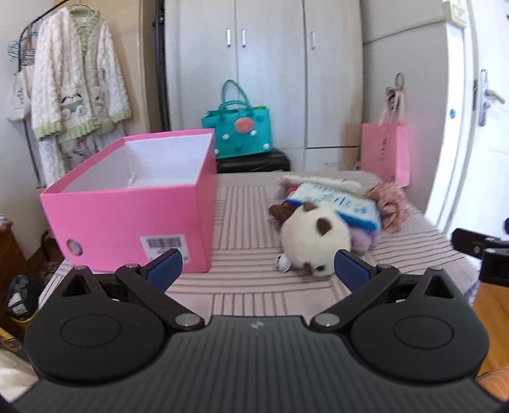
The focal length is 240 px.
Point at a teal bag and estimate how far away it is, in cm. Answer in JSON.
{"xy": [242, 129], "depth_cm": 94.9}
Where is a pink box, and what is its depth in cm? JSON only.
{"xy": [142, 197], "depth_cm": 19.8}
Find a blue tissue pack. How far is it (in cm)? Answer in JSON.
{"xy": [359, 211], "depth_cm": 27.4}
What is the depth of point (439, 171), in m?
0.657
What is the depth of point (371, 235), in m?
0.267
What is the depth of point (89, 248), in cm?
22.0
